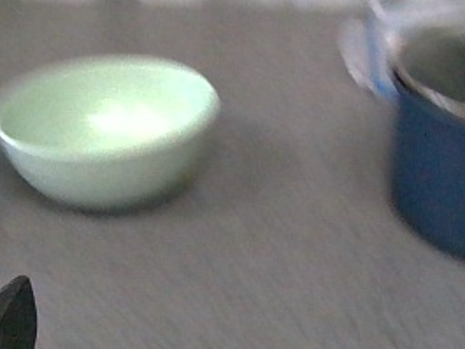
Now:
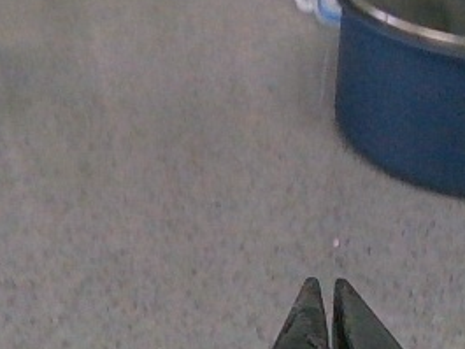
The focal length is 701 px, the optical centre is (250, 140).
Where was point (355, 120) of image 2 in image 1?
[408, 195]
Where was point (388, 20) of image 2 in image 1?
[442, 102]
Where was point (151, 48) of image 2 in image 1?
hidden
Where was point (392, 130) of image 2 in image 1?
[444, 207]
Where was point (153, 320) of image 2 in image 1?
out of view
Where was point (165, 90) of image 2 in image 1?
[223, 159]
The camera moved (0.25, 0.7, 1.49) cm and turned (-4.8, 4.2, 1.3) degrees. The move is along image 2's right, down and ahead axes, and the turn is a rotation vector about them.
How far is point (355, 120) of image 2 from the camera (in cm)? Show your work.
Match in image 1: (408, 195)
Lens distortion: small
Without the rotation = (408, 195) rotated by (4.8, -4.2, -1.3) degrees = (355, 133)
Shift in y = 133 − 120 = 13 px
Pixels from centre = 133 − 140 = -7 px
Depth = (focal length × move down − pixels from centre × move ahead) ÷ shift = (701 × 0.7 − (-7) × 1.49) ÷ 13 = (490.7 − (-10.43)) ÷ 13 = 501.13 ÷ 13 = 38.5 cm
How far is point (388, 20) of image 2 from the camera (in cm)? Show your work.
Match in image 1: (442, 102)
Lens distortion: small
Without the rotation = (442, 102) rotated by (4.8, -4.2, -1.3) degrees = (388, 40)
Shift in y = 40 − 20 = 20 px
Pixels from centre = 40 − 140 = -100 px
Depth = (focal length × move down − pixels from centre × move ahead) ÷ shift = (701 × 0.7 − (-100) × 1.49) ÷ 20 = (490.7 − (-149)) ÷ 20 = 639.7 ÷ 20 = 32.0 cm
